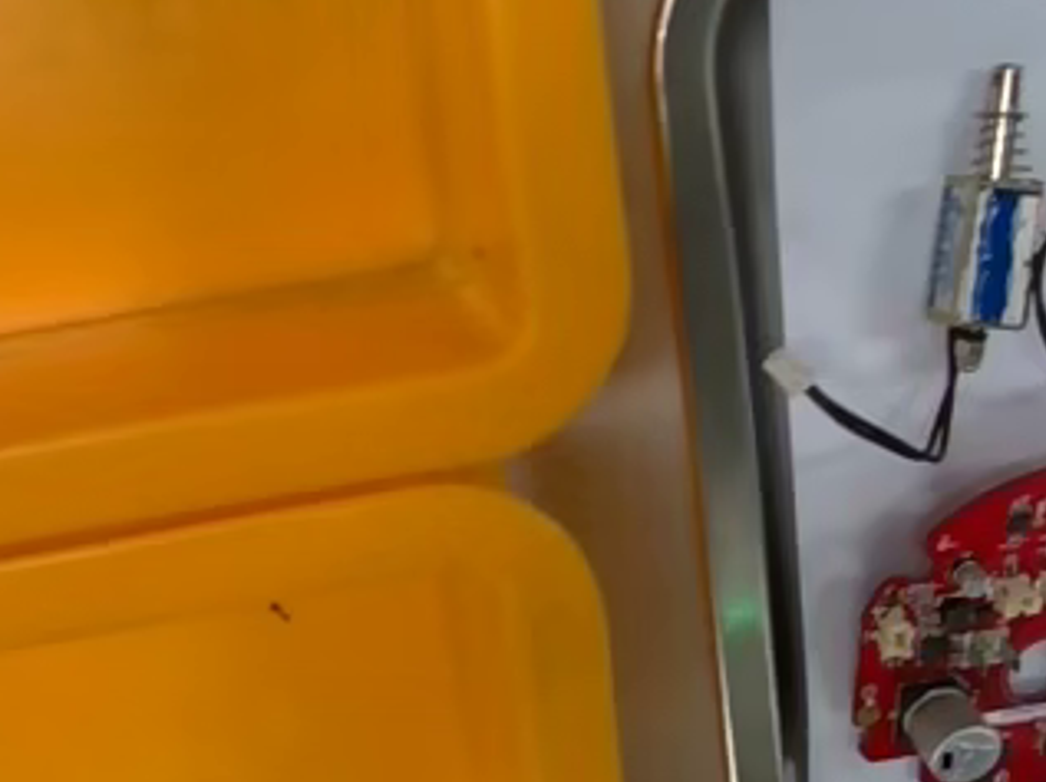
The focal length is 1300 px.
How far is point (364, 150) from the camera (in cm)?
25.1
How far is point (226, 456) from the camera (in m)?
0.197
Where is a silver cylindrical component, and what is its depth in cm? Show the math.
Location: (948, 737)
Edges: (918, 701), (984, 775)
Apparent span = sqrt((984 - 918)^2 + (775 - 701)^2) = 99 px
Physical span ≈ 2.0 cm
Distance from the camera = focal length * physical span / apparent span = 1300 * 2.0 / 99 = 26.3 cm
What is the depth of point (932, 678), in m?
0.289
